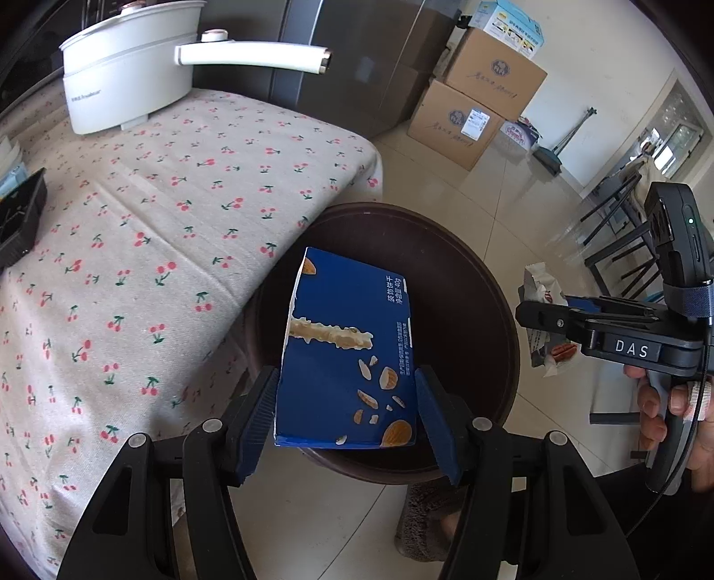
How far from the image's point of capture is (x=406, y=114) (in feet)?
3.114

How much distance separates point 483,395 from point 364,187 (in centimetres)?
27.1

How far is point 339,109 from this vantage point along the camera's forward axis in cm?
52.2

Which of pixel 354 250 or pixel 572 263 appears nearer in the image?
pixel 354 250

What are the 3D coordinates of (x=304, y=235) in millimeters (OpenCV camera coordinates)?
(-40, -58, 236)

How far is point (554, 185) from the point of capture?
62.16 inches

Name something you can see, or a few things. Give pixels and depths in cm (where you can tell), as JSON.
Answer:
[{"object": "blue biscuit box", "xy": [344, 353], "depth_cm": 10.8}, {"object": "cherry-print cloth", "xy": [134, 250], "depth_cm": 14.7}, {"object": "white electric pot", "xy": [125, 76]}, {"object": "black tray", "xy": [20, 214]}, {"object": "dark brown round bin", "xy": [469, 277], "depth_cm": 29.1}, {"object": "packet", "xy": [542, 295], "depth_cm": 16.4}]

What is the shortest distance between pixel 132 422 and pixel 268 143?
0.897 feet

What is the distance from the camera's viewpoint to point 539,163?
1730 mm

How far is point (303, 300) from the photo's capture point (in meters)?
0.112

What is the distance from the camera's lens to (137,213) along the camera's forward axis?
0.533ft

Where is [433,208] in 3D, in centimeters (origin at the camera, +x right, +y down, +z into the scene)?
(26.4, -29.0, 79.7)

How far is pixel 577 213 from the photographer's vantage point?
1499 millimetres

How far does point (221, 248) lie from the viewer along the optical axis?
166 millimetres

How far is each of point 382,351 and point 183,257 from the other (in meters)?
0.139

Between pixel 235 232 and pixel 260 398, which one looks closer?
pixel 260 398

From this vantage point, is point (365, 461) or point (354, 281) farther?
point (365, 461)

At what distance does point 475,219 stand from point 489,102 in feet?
1.674
